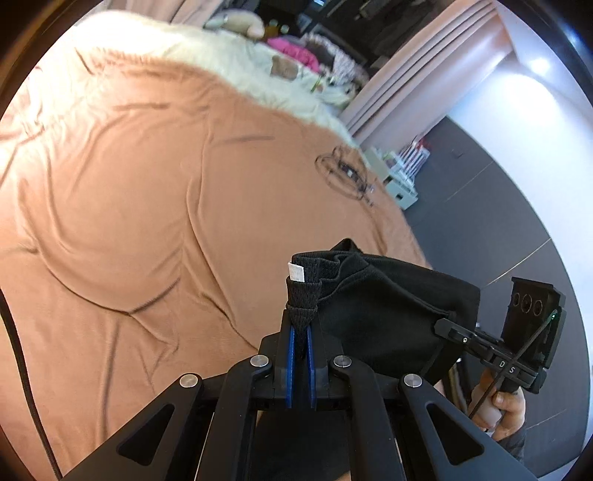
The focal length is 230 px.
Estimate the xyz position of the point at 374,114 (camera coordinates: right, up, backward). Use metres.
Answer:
(0.531, 0.983, -1.292)

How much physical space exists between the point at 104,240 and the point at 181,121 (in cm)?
36.9

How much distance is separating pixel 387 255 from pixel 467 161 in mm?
1390

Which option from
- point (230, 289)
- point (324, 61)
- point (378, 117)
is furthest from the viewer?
point (378, 117)

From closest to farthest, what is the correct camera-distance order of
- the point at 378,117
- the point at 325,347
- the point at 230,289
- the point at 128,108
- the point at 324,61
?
the point at 325,347, the point at 230,289, the point at 128,108, the point at 324,61, the point at 378,117

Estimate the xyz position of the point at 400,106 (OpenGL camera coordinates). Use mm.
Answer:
(728, 1054, -1232)

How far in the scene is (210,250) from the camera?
30.4 cm

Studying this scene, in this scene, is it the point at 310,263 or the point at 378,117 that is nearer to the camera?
the point at 310,263

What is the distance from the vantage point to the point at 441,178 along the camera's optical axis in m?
1.422

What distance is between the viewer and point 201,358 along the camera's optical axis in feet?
0.717

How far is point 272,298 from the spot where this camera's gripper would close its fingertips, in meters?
0.196

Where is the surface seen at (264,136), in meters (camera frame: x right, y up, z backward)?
(-0.090, 0.333, -0.568)

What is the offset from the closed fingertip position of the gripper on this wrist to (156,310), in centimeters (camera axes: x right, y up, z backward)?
(-15.8, -2.6, -8.6)

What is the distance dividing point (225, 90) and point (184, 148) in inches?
14.41

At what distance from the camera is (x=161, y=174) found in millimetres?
319

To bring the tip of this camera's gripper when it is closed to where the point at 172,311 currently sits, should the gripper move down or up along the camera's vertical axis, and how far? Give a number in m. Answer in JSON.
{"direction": "down", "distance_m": 0.028}

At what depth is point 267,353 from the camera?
82 mm

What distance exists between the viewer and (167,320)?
0.718 feet

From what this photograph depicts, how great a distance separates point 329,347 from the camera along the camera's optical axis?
85 mm

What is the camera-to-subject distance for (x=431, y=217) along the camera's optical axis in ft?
4.854

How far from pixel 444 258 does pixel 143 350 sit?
1.682 m

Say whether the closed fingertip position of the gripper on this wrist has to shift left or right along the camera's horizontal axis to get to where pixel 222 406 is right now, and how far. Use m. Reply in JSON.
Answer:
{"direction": "left", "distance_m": 0.021}

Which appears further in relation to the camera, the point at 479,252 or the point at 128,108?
the point at 479,252

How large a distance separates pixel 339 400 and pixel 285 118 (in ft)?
2.727

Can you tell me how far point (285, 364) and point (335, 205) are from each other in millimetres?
548

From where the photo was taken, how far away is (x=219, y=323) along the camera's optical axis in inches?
10.06
